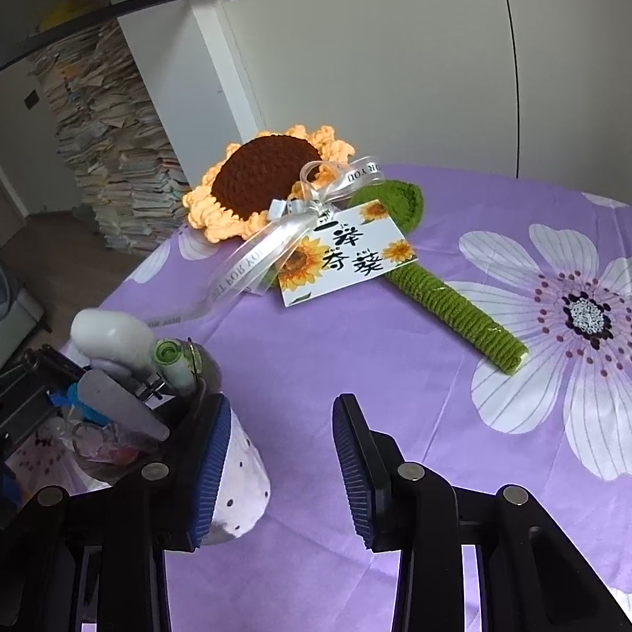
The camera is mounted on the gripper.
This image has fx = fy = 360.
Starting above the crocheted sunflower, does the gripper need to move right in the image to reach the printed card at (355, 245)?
Yes.
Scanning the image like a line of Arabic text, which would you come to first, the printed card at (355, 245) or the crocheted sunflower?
The printed card.
